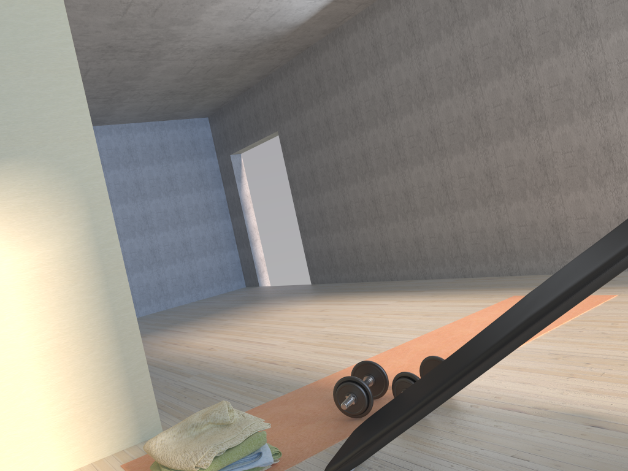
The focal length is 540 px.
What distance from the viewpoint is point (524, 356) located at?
8.31ft

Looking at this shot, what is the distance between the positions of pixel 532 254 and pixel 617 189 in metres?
0.87

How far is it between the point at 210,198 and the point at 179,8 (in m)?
4.28

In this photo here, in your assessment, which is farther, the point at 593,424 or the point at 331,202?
the point at 331,202

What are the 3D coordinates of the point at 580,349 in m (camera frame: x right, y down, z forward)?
(1.21, 0.52, 2.47)

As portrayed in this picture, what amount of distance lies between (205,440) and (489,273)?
138 inches

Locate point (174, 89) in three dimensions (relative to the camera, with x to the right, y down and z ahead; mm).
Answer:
(-1729, -1805, 6739)

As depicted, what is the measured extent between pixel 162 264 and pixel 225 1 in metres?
4.45

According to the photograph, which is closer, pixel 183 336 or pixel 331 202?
pixel 183 336

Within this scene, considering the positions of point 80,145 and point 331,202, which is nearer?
point 80,145

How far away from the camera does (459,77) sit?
15.3 feet

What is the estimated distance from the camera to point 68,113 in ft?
8.11

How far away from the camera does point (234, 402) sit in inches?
110

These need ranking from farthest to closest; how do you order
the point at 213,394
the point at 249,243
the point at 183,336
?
1. the point at 249,243
2. the point at 183,336
3. the point at 213,394

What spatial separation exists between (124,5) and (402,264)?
350cm

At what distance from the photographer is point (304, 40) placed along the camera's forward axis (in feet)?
19.6

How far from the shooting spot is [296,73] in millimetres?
6527

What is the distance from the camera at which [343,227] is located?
6373mm

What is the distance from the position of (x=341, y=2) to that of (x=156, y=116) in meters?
3.75

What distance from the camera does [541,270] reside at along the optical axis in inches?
173

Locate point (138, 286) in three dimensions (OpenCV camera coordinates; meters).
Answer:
(-2.51, 0.72, 7.76)

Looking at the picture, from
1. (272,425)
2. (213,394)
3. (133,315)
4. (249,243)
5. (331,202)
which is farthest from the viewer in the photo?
(249,243)

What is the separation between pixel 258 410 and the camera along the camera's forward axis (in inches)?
102
